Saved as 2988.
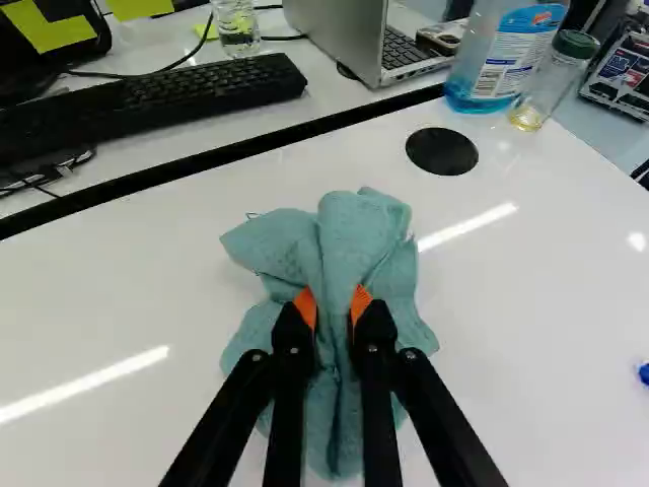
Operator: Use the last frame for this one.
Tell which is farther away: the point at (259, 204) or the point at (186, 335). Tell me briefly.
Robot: The point at (259, 204), I'd say.
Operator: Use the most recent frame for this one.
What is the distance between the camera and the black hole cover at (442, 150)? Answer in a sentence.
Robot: The black hole cover at (442, 150) sits about 30.7 centimetres away.
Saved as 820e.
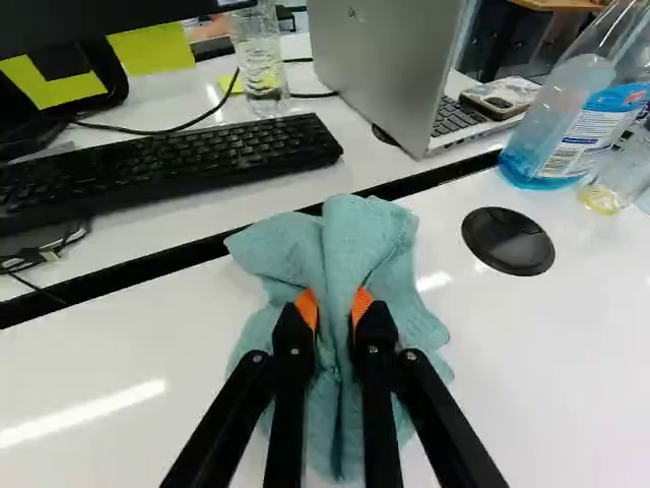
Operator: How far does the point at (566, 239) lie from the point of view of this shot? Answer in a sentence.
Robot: I'd say 25.4 centimetres.
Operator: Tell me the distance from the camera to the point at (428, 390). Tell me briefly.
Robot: 10.5 centimetres, roughly.
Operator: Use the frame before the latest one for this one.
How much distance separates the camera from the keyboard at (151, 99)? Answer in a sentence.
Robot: The keyboard at (151, 99) sits about 30.5 centimetres away.
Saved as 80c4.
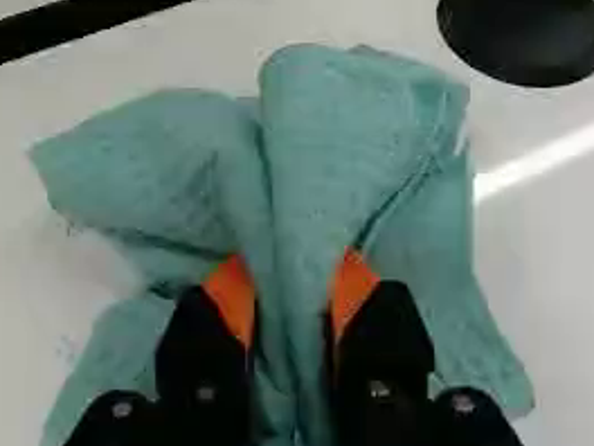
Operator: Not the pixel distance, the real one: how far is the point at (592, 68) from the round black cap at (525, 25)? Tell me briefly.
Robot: approx 4.0 centimetres
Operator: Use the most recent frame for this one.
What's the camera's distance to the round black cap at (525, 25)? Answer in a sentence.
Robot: It's about 27.7 centimetres away.
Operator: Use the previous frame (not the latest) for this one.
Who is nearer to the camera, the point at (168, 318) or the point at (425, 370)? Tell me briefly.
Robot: the point at (425, 370)
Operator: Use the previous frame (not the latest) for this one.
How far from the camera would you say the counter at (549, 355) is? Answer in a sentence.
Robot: It's about 18.9 centimetres away.
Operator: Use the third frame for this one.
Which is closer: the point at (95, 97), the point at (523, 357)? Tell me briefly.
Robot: Should be the point at (523, 357).
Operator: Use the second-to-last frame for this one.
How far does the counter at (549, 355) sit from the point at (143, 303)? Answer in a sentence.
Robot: It's about 34.5 centimetres.
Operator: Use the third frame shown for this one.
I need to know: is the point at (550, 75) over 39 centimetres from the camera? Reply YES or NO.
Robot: NO
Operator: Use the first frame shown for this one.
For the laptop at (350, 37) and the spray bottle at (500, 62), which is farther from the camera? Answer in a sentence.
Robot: The laptop is further away.
